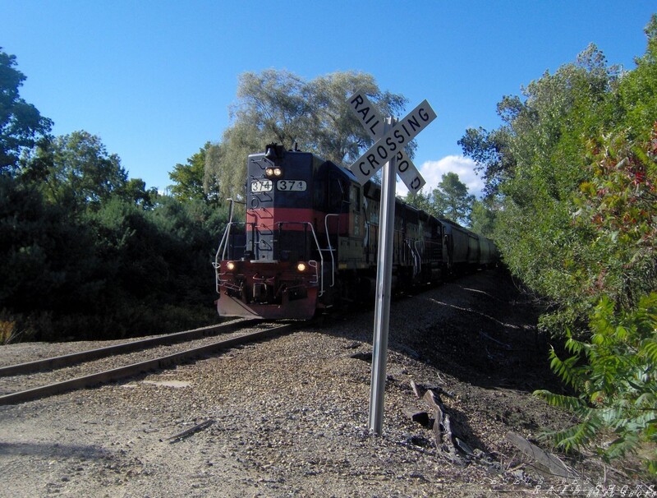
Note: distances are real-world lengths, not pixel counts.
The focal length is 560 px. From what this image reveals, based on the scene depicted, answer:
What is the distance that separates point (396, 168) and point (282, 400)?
265cm

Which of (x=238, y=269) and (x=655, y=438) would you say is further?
(x=238, y=269)

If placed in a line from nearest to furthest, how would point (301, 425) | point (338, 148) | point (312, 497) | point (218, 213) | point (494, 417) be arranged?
point (312, 497) < point (301, 425) < point (494, 417) < point (218, 213) < point (338, 148)

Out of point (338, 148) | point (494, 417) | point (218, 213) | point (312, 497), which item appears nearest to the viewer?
point (312, 497)

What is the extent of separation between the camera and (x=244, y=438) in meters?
4.53

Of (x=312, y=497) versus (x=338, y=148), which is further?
(x=338, y=148)

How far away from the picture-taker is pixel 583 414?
454 centimetres

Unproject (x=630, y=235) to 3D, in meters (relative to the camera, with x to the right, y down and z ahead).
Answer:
(3.39, -0.15, 6.23)

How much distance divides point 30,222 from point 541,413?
13960 mm

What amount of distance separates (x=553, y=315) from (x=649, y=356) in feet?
27.4

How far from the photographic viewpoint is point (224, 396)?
591 cm

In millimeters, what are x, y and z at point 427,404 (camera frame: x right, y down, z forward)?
(1130, 1777, 6340)

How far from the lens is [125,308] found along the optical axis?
1795 cm

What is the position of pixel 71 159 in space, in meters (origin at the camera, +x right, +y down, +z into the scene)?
(-19.84, -6.89, 42.91)

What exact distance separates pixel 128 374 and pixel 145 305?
13205 millimetres

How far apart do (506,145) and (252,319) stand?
3146 centimetres

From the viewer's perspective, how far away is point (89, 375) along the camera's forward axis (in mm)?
6340

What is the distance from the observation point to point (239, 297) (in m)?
11.0

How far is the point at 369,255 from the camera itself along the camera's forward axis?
13695mm

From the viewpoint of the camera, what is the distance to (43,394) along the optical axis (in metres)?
5.71

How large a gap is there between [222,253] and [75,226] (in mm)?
8258

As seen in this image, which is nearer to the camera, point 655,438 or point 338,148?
point 655,438

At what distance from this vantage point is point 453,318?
16.1 meters
